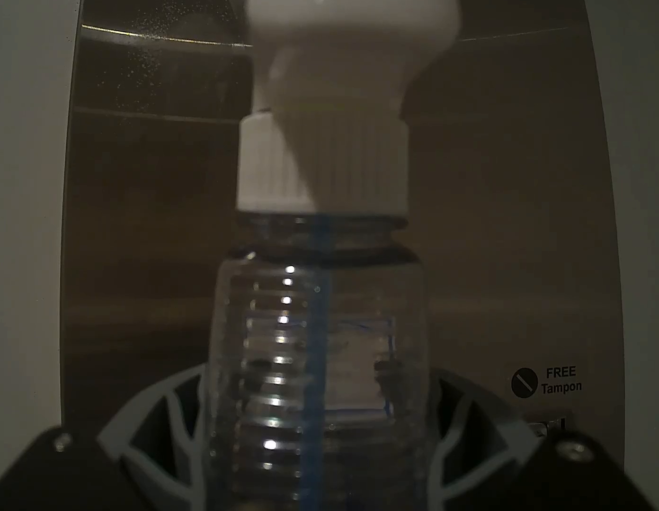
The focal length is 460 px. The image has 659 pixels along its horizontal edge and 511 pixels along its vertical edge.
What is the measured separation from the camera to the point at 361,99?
83mm

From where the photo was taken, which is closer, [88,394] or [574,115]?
[88,394]

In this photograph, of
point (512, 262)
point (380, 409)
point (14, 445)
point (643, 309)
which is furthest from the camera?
point (643, 309)

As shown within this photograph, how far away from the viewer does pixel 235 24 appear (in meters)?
0.23

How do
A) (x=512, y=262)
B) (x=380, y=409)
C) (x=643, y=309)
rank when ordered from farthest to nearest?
(x=643, y=309)
(x=512, y=262)
(x=380, y=409)

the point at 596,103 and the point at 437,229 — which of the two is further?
the point at 596,103

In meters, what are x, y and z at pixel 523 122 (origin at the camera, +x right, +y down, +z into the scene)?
(0.112, -0.075, 0.255)

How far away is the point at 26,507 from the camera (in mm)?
63

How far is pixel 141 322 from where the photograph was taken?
8.37 inches

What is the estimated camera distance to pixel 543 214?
0.832 feet

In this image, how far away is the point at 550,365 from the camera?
249 millimetres

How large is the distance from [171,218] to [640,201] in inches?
13.29

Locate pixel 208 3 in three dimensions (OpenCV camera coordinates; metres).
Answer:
(-0.063, -0.132, 0.227)

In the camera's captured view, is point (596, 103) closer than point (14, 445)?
No

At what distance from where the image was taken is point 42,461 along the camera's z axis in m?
0.07

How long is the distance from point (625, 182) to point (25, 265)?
0.40 m

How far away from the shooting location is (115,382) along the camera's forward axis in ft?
0.69

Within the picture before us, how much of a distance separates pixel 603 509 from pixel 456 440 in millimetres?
29

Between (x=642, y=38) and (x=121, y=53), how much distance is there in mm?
402

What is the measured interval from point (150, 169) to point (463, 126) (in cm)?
16.7

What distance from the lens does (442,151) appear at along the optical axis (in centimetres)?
24.5

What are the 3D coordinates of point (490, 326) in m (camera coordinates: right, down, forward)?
(0.086, 0.038, 0.244)

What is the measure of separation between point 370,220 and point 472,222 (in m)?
0.17
